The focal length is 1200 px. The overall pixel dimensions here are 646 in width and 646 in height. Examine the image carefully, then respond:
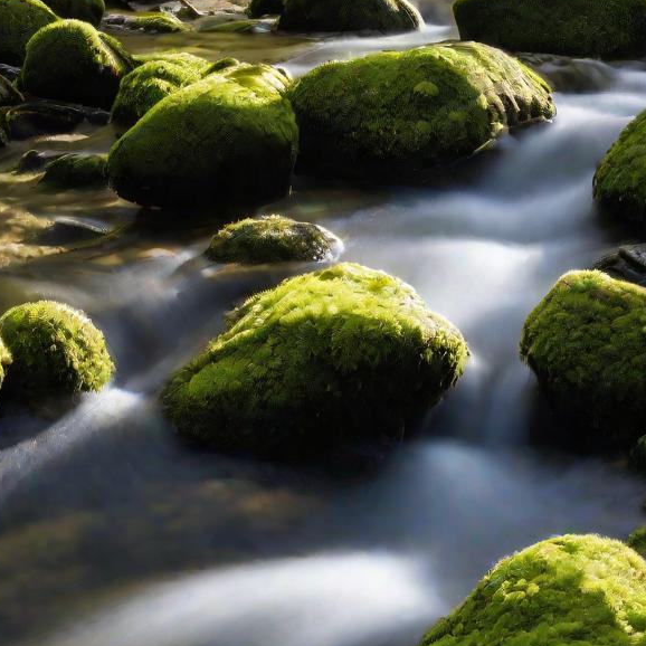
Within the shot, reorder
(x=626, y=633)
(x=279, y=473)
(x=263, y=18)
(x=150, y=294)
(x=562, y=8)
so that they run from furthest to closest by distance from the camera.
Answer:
(x=263, y=18) > (x=562, y=8) > (x=150, y=294) > (x=279, y=473) > (x=626, y=633)

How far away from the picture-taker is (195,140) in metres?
8.14

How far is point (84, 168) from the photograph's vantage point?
896cm

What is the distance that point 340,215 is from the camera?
8364 mm

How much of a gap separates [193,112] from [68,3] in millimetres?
5737

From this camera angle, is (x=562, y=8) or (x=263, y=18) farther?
(x=263, y=18)

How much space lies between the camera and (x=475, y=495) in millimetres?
5513

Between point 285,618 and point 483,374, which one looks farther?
point 483,374

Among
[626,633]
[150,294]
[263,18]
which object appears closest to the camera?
[626,633]

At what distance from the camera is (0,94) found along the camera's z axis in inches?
426

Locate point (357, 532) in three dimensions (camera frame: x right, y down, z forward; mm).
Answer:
(148, 905, 5142)

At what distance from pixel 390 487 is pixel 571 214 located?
3.69 m

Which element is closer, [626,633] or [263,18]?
[626,633]

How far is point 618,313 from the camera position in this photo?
18.6ft

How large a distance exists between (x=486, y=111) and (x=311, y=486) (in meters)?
4.64

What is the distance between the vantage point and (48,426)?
564 cm

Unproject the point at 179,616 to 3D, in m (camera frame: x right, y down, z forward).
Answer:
(-0.55, 1.13, 4.53)

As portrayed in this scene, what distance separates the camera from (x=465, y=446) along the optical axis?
5865 mm

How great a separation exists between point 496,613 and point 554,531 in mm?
1354

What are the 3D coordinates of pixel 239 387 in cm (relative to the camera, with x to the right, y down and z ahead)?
(-39, 30, 562)

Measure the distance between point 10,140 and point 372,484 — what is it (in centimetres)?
591

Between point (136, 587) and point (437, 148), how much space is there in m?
5.07

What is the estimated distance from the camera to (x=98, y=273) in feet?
24.1
